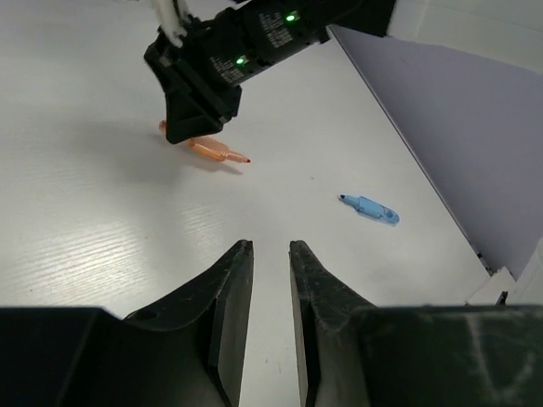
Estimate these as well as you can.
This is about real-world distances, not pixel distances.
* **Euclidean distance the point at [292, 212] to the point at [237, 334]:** 37.6 centimetres
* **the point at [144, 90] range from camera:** 46.0 centimetres
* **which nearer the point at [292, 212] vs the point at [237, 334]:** The point at [237, 334]
